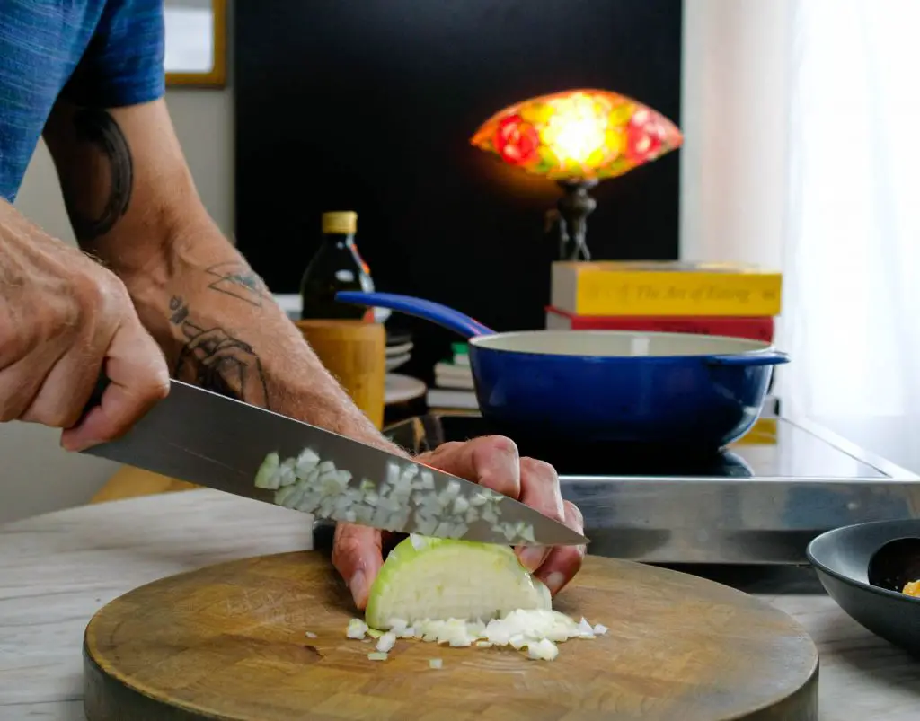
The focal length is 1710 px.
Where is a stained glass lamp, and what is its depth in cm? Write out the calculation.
Position in the image: (577, 148)
Edges: (475, 146), (682, 141)
Span in the image = √((682 - 475)² + (146 - 141)²) = 207 px
True span ≈ 24.8 cm
Depth = focal length · true span / span in the image = 1710 · 24.8 / 207 = 204.9 cm
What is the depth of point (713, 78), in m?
2.22
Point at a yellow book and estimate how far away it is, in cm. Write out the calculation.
Position in the image: (665, 289)
Edges: (552, 287), (781, 291)
Span in the image = √((781 - 552)² + (291 - 287)²) = 229 px
True span ≈ 22.3 cm
Depth = focal length · true span / span in the image = 1710 · 22.3 / 229 = 166.5 cm
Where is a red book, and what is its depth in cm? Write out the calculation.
Position in the image: (664, 324)
Edges: (546, 320), (773, 328)
Span in the image = √((773 - 546)² + (328 - 320)²) = 227 px
True span ≈ 22.2 cm
Depth = focal length · true span / span in the image = 1710 · 22.2 / 227 = 167.2 cm
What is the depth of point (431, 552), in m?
0.98
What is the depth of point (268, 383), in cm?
123.3
